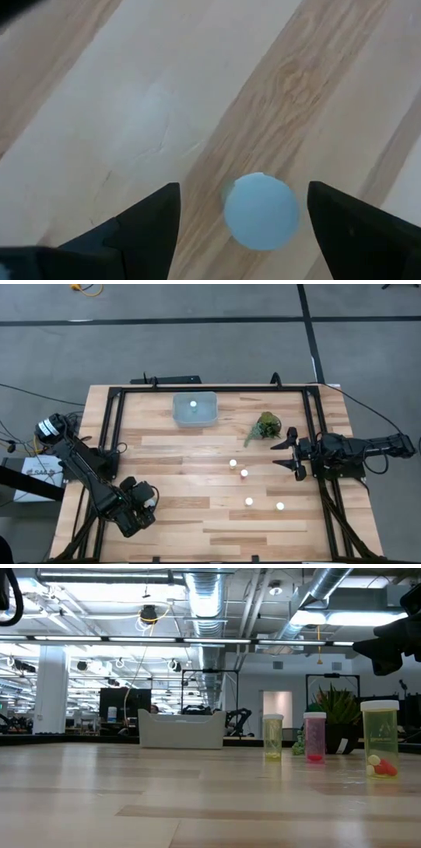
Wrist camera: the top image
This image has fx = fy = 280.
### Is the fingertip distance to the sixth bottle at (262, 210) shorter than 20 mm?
Yes

